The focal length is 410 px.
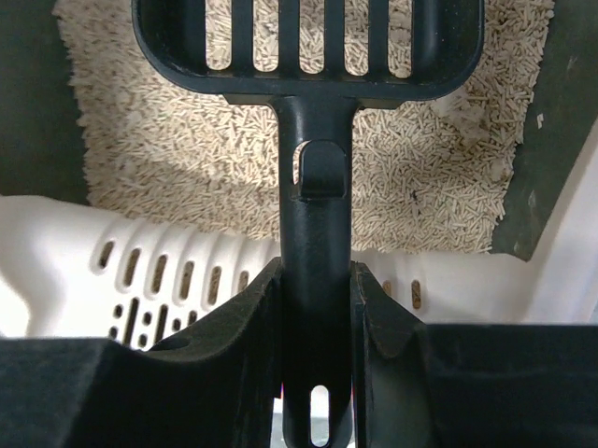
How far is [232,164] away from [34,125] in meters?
0.090

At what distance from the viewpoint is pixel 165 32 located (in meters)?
0.125

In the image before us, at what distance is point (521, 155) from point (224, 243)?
148 millimetres

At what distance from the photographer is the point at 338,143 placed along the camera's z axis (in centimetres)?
12.0

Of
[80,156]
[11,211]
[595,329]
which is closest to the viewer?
[595,329]

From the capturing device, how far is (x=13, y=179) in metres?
0.180

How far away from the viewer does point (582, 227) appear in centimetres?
12.5

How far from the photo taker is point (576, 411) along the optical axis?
2.9 centimetres

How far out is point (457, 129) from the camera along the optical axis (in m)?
0.189

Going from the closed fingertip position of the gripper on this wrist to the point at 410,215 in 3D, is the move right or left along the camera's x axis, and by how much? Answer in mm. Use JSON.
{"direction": "right", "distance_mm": 50}

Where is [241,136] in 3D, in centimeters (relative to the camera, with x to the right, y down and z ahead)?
(-2.8, -4.4, 20.8)

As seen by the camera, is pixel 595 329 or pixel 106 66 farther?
pixel 106 66

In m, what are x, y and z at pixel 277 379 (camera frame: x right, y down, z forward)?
(-0.006, 0.043, 0.113)

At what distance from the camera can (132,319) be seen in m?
0.179

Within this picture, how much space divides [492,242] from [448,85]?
0.116 m

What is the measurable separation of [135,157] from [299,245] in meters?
0.141

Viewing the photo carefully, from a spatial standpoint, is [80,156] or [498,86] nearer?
[498,86]

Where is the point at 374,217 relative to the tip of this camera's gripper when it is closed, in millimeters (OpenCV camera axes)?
(31, -21, 64)

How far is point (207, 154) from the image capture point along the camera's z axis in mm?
216

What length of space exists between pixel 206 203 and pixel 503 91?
161 millimetres

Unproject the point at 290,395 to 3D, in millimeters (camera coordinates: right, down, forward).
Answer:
(-2, 52, 125)

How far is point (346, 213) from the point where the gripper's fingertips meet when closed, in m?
0.035

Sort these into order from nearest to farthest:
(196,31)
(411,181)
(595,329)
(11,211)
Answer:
(595,329) < (196,31) < (11,211) < (411,181)

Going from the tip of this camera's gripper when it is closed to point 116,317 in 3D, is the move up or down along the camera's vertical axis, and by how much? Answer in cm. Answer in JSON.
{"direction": "down", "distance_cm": 2.2}

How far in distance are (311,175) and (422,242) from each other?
11.6 cm

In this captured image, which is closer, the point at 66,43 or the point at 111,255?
the point at 111,255

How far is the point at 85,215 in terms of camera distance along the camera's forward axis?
18.6cm
